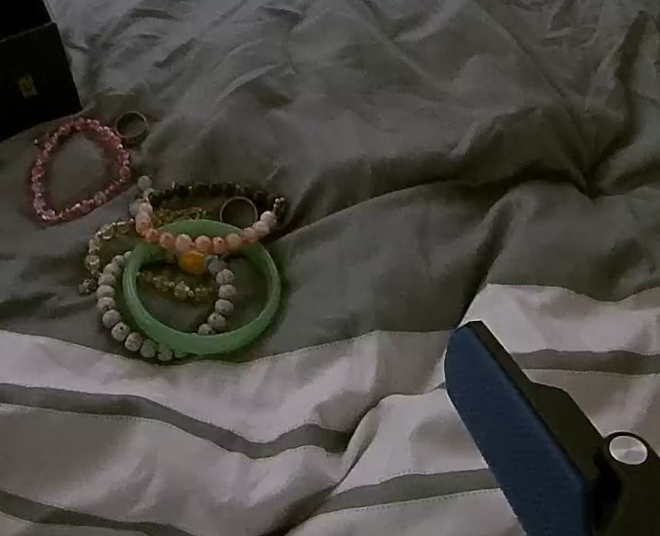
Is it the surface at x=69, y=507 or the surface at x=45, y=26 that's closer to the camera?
surface at x=69, y=507
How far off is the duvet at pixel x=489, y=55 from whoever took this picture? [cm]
33.0
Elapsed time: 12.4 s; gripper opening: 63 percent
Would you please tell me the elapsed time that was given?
The elapsed time given is 12.4 s.
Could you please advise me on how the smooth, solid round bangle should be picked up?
Grip it gently by its rim and lift it slowly, as it may be brittle and other jewellery is tangled around it.
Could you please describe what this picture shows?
Several beaded bracelets, a green bangle and a couple of rings lie on grey and white striped bedding, with a dark box at the upper left and part of a blue and black gripper at the lower right.
